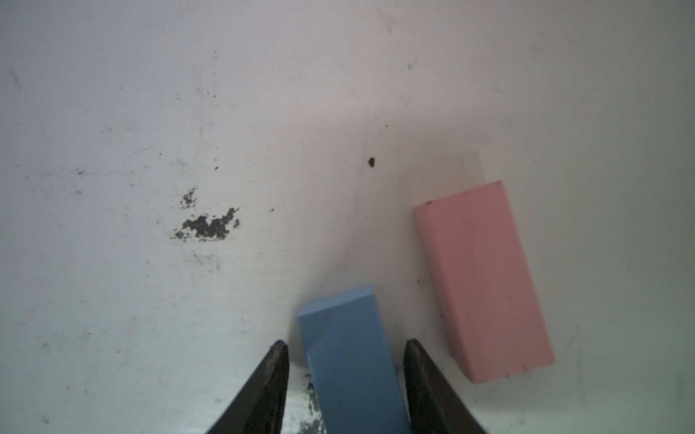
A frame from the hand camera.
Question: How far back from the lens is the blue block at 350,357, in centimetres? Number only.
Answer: 8.4

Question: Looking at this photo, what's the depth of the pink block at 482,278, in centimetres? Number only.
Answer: 8.4

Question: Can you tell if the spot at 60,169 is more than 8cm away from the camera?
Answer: yes

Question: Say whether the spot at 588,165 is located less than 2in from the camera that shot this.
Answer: no

